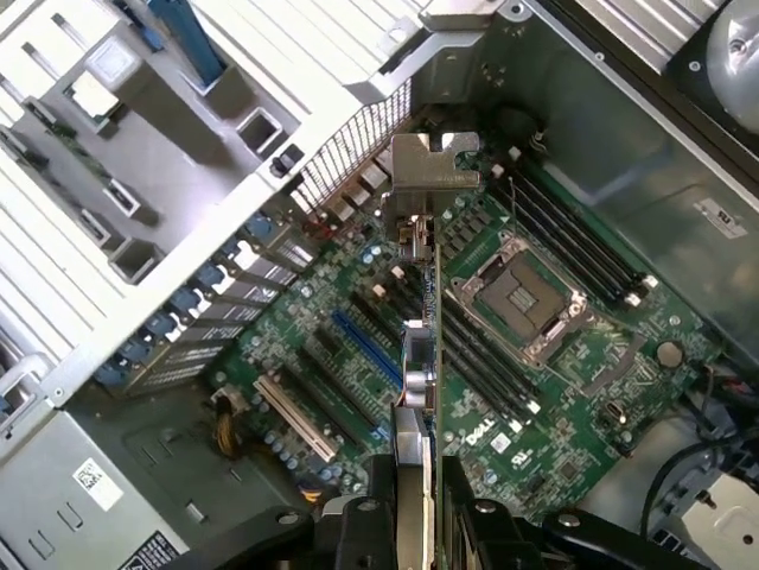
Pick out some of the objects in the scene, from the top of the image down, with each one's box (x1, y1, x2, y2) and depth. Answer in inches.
green motherboard: [209, 158, 719, 519]; 14.7 in
black cable: [696, 368, 715, 441]; 13.2 in
black cable: [676, 393, 716, 433]; 14.6 in
black cable: [639, 426, 759, 539]; 12.7 in

